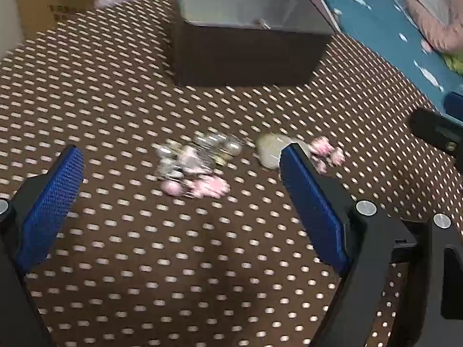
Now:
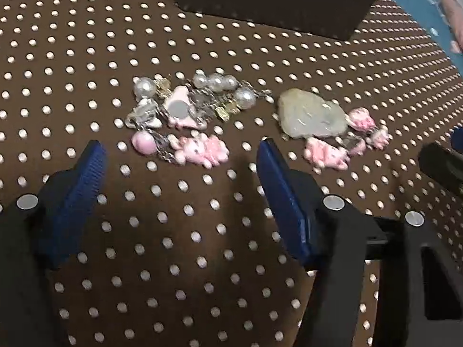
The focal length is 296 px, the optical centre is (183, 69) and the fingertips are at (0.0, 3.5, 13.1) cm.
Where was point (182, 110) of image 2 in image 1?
[192, 162]
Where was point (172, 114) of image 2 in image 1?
[185, 166]
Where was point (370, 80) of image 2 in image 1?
[328, 113]
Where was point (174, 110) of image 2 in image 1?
[187, 163]
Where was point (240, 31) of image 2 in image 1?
[222, 96]
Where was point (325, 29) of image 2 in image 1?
[287, 81]
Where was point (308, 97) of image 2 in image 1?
[278, 137]
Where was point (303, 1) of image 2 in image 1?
[266, 66]
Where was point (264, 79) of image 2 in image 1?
[244, 130]
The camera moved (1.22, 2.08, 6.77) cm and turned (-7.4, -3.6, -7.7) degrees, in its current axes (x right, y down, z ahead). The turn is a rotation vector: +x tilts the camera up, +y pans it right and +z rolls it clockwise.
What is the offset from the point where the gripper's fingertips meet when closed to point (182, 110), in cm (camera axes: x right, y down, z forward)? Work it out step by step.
Match in image 1: (192, 162)
Lens distortion: small
With the camera's turn undone = (192, 162) rotated by (7.4, 3.6, 7.7) degrees = (200, 123)
Disparity in x = 200 - 182 = 18 px
Pixels from centre = 200 - 183 = 17 px
Depth = (focal length * move right - pixels from centre * move ahead) / disparity = (296 * 1.22 - 17 * 6.77) / 18 = (361.12 - 115.09) / 18 = 246.03 / 18 = 13.7 cm
Right of the camera = (x - centre x) * depth / focal length = (182 - 183) * 13.7 / 296 = 0.0 cm
Down from the camera = (y - centre y) * depth / focal length = (110 - 69) * 13.7 / 296 = 1.9 cm
Offset = (right, down, depth) - fingertips = (0.0, 1.9, 13.7) - (0.0, 3.5, 13.1) = (0.0, -1.6, 0.6) cm
Would closing now pinch that exact spot? maybe
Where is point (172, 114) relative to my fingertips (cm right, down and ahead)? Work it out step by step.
Match in image 1: (185, 166)
Lens distortion: small
With the camera's turn undone = (185, 166) rotated by (7.4, 3.6, 7.7) degrees = (193, 126)
Disparity in x = 193 - 172 = 21 px
Pixels from centre = 193 - 183 = 10 px
Depth = (focal length * move right - pixels from centre * move ahead) / disparity = (296 * 1.22 - 10 * 6.77) / 21 = (361.12 - 67.7) / 21 = 293.42 / 21 = 14.0 cm
Right of the camera = (x - centre x) * depth / focal length = (172 - 183) * 14.0 / 296 = -0.5 cm
Down from the camera = (y - centre y) * depth / focal length = (114 - 69) * 14.0 / 296 = 2.1 cm
Offset = (right, down, depth) - fingertips = (-0.5, 2.1, 14.0) - (0.0, 3.5, 13.1) = (-0.5, -1.4, 0.9) cm
Would closing now pinch that exact spot? maybe
